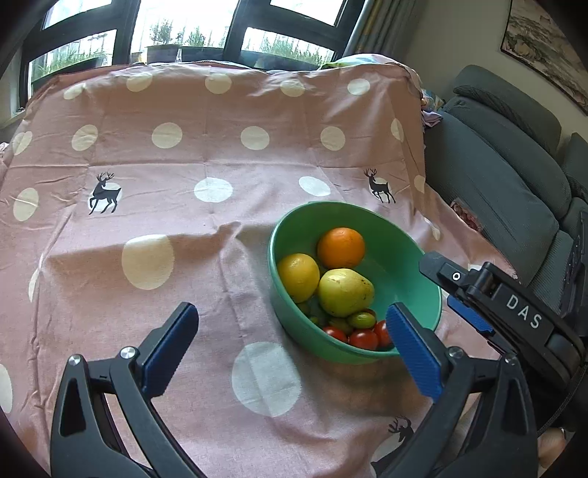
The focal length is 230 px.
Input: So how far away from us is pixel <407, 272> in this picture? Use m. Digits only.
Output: 0.277
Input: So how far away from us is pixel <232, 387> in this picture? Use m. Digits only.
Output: 0.169
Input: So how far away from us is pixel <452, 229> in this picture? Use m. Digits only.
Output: 0.519
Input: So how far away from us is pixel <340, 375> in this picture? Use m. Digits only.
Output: 0.196
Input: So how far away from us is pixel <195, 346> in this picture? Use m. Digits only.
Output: 0.187
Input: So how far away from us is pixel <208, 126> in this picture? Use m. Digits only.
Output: 0.423
